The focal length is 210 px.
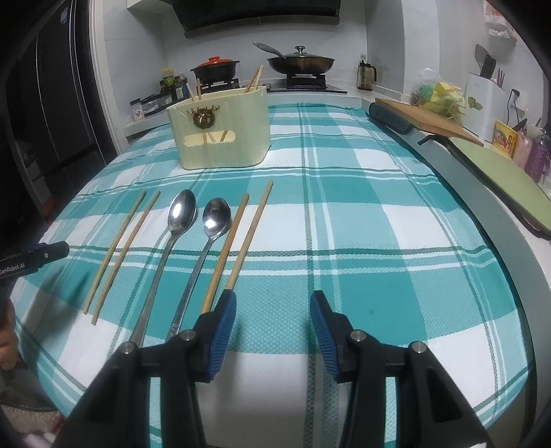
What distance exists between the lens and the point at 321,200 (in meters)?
0.26

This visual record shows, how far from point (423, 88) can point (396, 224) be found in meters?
0.76

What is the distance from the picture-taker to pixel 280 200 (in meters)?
0.26

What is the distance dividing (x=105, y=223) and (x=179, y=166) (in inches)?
7.25

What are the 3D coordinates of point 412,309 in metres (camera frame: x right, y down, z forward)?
(0.119, 0.060, 0.144)

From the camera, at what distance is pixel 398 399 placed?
53 mm

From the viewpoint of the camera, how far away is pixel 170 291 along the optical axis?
178 mm

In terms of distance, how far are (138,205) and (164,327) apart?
22.7 centimetres

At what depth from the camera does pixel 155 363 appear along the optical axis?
0.211 feet

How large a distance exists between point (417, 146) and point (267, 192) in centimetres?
33.9

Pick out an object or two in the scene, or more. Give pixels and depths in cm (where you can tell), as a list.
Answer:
- smaller spoon [215,216]: 22.3 cm
- cream utensil holder [220,129]: 29.3 cm
- green board [499,175]
- wooden board [427,119]: 33.6 cm
- large spoon [179,214]: 23.6 cm

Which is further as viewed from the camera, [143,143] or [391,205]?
[143,143]

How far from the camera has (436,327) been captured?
0.414 ft

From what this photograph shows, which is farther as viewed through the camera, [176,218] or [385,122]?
[385,122]

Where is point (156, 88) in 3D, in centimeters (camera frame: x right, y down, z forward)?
(-67.3, -86.9, 86.2)

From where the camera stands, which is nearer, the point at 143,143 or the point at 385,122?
the point at 385,122

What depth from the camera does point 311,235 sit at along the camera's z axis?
21.5 cm

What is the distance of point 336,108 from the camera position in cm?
63.9
